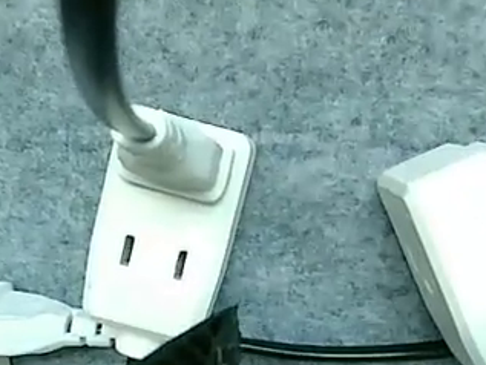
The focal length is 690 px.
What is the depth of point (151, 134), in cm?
10.7
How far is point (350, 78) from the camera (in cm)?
15.4
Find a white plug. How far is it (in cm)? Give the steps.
Pixel: (175, 187)
Edges: (95, 221), (229, 254)
Size in the image = √((229 − 95)² + (254 − 221)²) = 138 px
Real size ≈ 2.9 cm
Depth = focal length × real size / size in the image = 690 × 2.9 / 138 = 14.5 cm
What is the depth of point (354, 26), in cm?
15.1
